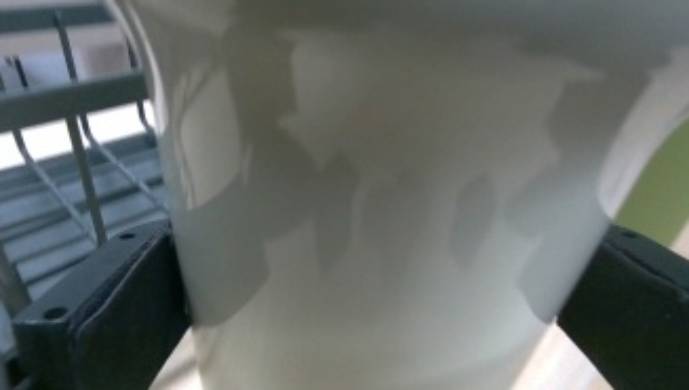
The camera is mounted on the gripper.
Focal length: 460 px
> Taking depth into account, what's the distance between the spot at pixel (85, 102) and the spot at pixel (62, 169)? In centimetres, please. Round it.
9 cm
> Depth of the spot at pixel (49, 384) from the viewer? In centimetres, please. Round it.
6 cm
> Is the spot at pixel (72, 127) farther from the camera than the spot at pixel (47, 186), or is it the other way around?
The spot at pixel (47, 186)
